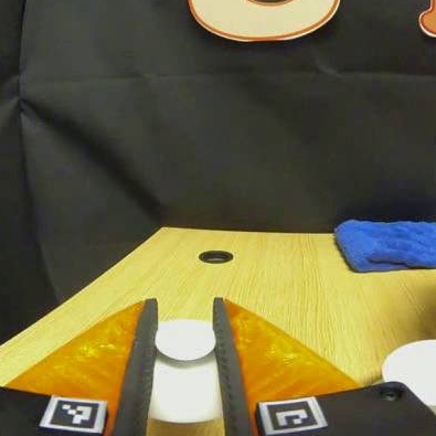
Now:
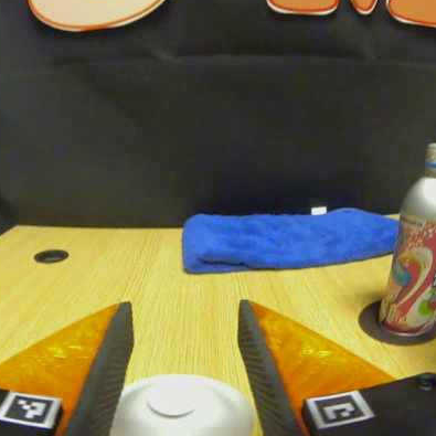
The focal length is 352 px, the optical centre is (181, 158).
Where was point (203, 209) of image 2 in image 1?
[352, 215]
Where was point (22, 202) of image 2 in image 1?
[177, 204]
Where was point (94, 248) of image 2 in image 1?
[254, 250]
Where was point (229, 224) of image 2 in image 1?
[380, 229]
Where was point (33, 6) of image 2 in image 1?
[196, 14]
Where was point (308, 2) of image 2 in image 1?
out of view
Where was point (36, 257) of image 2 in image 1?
[201, 257]
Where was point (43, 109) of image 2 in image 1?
[210, 115]
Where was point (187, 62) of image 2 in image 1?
[351, 77]
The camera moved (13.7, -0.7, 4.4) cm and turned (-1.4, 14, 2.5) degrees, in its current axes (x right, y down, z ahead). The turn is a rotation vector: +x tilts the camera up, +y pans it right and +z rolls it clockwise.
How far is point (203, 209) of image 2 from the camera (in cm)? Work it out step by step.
Match in image 1: (352, 215)
Lens distortion: too large to triangulate
Estimated depth ≈ 62.5 cm
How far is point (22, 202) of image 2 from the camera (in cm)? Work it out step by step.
Match in image 1: (177, 204)
Lens distortion: too large to triangulate
Estimated depth ≈ 63.9 cm
